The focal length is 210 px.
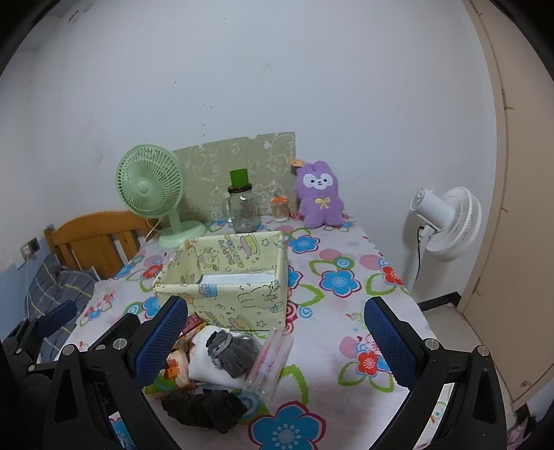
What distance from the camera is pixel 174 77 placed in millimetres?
526

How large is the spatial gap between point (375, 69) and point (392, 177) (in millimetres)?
422

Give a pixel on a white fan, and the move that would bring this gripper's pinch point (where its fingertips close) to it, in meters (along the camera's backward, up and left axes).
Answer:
(446, 222), offset (-0.427, 0.088, -0.586)

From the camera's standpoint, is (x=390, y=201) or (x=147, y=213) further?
(x=390, y=201)

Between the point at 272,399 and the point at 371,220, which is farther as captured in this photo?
the point at 371,220

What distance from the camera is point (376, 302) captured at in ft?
0.32

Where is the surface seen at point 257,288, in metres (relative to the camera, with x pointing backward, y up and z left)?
(-0.262, -0.065, 0.023)

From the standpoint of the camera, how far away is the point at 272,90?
57.4 cm

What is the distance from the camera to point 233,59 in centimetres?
51.5

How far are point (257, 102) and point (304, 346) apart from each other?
2.226 ft

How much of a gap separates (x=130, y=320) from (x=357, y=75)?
83.8 cm

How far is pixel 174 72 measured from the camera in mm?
517

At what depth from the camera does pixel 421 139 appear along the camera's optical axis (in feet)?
2.05

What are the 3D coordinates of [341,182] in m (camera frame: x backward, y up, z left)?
(-0.712, 0.193, -0.233)

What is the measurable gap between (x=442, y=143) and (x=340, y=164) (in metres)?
0.50

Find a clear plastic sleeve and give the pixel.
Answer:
(269, 363)

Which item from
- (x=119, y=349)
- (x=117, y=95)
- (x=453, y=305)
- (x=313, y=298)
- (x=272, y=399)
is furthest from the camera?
(x=453, y=305)

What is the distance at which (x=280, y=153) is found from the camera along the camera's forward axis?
2.203 ft

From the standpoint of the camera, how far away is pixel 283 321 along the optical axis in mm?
291
